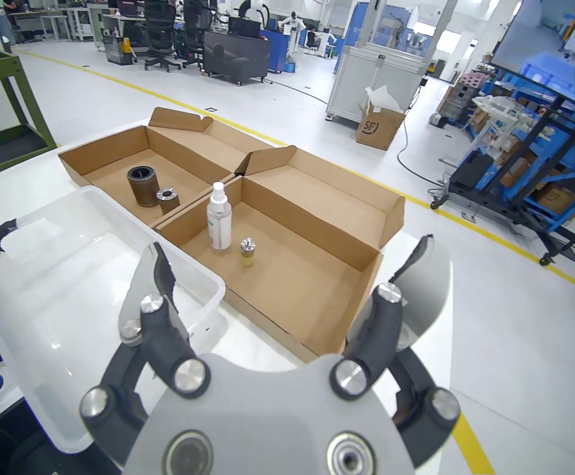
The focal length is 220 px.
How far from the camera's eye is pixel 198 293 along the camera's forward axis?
1.092 feet

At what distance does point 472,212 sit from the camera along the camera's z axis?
1.863 meters

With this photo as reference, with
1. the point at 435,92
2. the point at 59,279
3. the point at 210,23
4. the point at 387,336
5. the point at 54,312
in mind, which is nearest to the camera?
the point at 387,336

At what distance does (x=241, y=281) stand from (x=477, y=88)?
18.888ft

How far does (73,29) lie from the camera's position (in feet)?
11.648

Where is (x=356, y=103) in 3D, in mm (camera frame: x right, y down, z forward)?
(880, -1477, 2499)

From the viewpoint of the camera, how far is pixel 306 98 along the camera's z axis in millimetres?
3348

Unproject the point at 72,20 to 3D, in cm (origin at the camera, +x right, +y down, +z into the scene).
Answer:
(-394.2, -389.9, 345.7)

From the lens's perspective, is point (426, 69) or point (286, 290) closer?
point (286, 290)

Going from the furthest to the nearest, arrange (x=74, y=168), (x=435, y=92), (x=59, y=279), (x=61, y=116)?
(x=435, y=92) → (x=61, y=116) → (x=74, y=168) → (x=59, y=279)

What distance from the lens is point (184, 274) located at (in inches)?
12.46

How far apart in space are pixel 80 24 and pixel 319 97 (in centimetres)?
472.6

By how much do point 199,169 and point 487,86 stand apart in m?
5.678

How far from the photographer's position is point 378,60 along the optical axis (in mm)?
2170

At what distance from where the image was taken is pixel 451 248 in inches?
57.70

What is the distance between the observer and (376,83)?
2290 mm

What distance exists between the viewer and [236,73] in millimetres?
3125

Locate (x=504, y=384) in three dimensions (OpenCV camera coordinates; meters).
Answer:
(1.029, 0.726, 0.864)

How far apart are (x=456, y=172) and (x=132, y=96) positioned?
3366mm

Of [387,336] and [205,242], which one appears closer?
[387,336]

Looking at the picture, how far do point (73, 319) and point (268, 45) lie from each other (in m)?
4.231

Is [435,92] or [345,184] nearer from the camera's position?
[345,184]

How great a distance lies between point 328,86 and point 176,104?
10.270 ft
